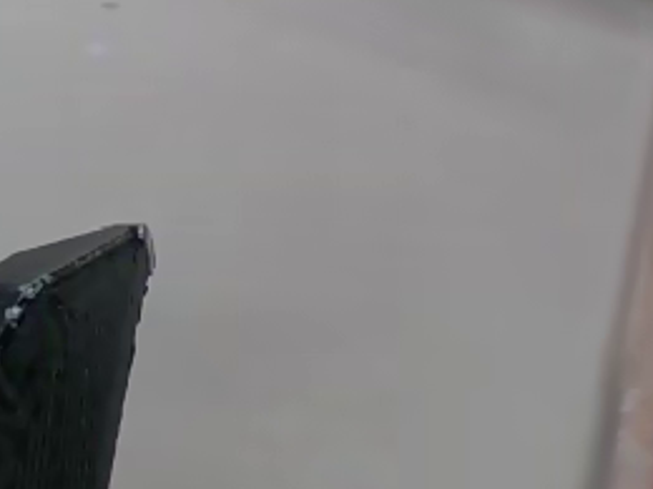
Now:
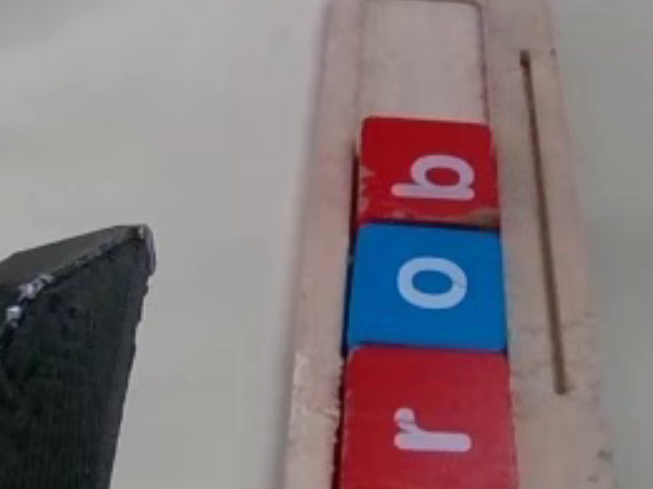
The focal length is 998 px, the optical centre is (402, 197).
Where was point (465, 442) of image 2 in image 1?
out of view
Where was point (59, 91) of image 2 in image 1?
[409, 71]
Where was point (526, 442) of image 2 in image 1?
out of view
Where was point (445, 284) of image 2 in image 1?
out of view
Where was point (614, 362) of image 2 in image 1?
out of view
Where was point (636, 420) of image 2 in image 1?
out of view
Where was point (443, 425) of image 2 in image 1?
out of view
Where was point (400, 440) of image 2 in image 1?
out of view
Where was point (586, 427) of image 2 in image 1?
out of view
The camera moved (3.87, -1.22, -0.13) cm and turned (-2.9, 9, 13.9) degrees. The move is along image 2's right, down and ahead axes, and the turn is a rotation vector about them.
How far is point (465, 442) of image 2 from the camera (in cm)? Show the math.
Same point in image 1: out of view, so can't triangulate
Depth by eye ~ 17.7 cm
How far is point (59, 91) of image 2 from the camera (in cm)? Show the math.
Same point in image 1: (409, 71)
Lens distortion: small
Without the rotation = (409, 71) rotated by (2.9, -9, -13.9) degrees = (214, 39)
Parallax in x = 214 - 59 = 155 px
Pixels from centre = 214 - 402 = -188 px
Depth = (focal length * move right - pixels from centre * move ahead) / parallax = (998 * 3.87 - (-188) * (-0.13)) / 155 = (3862.26 - 24.44) / 155 = 3837.82 / 155 = 24.8 cm
